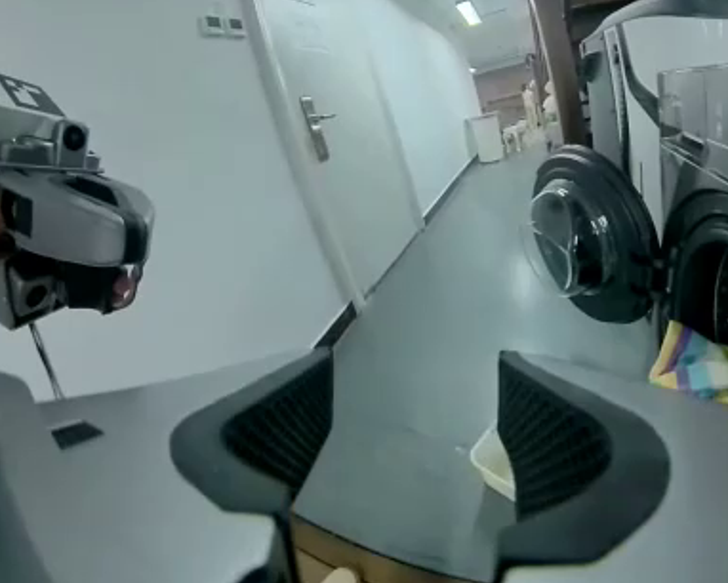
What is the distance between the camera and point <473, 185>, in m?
about 3.018 meters
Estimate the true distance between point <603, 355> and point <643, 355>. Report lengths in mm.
about 138 millimeters
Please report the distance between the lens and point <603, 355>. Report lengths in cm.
about 79.7 centimeters
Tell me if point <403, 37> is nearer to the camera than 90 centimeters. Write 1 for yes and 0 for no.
0
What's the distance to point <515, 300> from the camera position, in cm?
about 123.0 centimeters
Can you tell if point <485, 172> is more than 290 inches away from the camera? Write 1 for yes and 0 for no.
0
